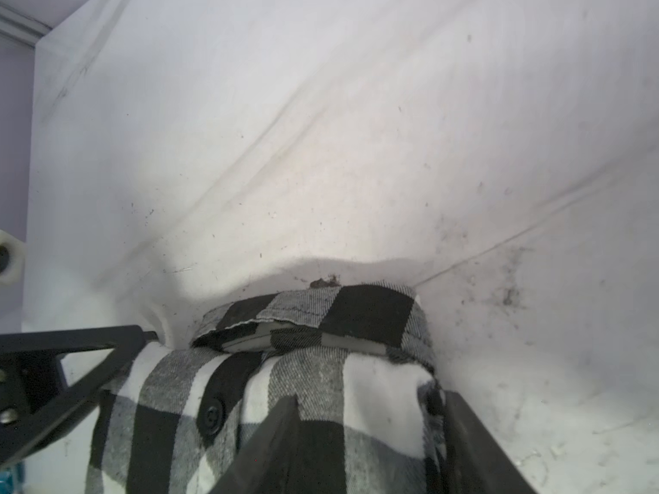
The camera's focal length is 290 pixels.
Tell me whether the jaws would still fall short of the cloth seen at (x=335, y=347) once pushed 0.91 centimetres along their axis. yes
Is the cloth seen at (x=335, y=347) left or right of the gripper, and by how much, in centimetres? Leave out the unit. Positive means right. -1.1
